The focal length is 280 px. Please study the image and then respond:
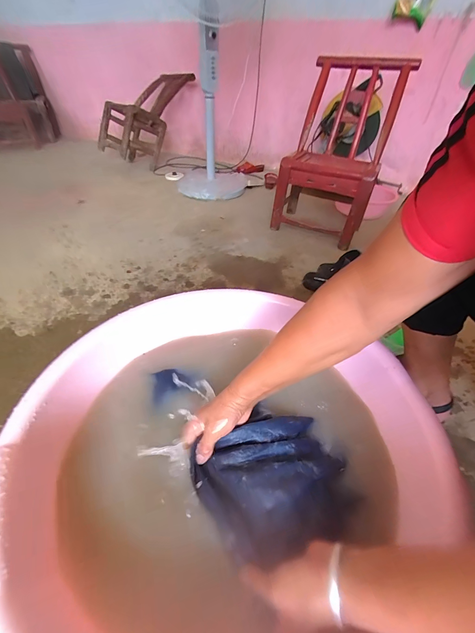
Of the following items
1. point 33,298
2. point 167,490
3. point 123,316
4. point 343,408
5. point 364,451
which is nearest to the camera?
point 167,490

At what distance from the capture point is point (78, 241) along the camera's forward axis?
1177 mm

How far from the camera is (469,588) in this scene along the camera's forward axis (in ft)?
0.691

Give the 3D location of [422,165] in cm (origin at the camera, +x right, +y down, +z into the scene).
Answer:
(109.6, -89.1, 165.6)

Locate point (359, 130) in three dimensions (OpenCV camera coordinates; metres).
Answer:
(0.529, -0.803, 1.210)

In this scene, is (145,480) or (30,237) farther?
(30,237)

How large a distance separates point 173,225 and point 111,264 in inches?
17.89

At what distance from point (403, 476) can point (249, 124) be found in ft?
7.460

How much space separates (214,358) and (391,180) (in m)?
1.747

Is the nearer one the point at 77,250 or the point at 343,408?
the point at 343,408

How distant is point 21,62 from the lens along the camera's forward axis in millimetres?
1867

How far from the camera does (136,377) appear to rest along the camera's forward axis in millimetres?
521

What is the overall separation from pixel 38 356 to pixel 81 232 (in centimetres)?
70.5

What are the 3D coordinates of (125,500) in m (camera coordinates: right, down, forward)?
(-0.151, 0.249, 0.378)

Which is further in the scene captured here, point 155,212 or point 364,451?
point 155,212

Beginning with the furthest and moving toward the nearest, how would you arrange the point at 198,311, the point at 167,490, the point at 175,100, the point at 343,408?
the point at 175,100 > the point at 198,311 > the point at 343,408 > the point at 167,490

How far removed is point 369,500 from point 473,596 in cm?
19.4

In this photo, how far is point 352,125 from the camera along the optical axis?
156.8 centimetres

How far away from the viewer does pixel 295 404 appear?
499mm

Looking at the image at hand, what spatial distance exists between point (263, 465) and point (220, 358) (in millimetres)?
226

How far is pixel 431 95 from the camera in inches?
58.50

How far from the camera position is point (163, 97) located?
1.785 meters

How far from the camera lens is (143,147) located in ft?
6.330
